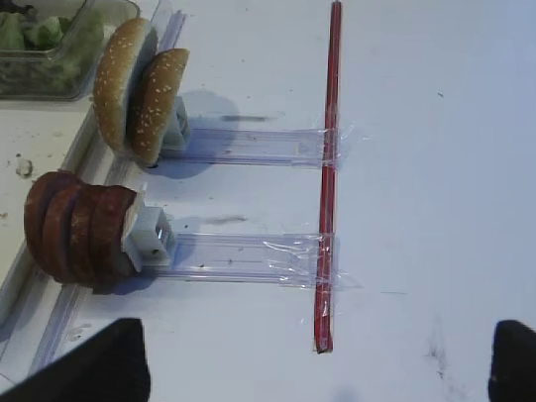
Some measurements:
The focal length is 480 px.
Determine if the meat patties @ (79,229) is positioned left of the end effector.
Yes.
how far do the fingers have to go forward to get to the meat patties @ (79,229)
Roughly is fine.
16 cm.
